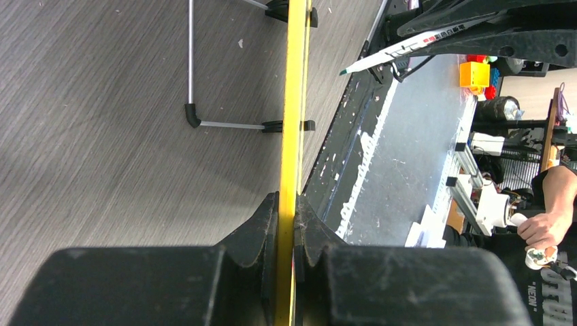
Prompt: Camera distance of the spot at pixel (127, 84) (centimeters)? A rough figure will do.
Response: Roughly 27 centimeters from the viewpoint.

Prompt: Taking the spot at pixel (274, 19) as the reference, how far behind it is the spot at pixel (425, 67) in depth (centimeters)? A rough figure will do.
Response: Depth difference is 31 centimeters.

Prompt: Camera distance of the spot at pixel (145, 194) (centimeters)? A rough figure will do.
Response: Approximately 29 centimeters.

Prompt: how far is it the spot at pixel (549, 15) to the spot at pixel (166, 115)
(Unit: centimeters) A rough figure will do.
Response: Looks like 31 centimeters.

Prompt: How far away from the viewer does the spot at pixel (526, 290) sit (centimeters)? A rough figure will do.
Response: Its depth is about 87 centimeters.

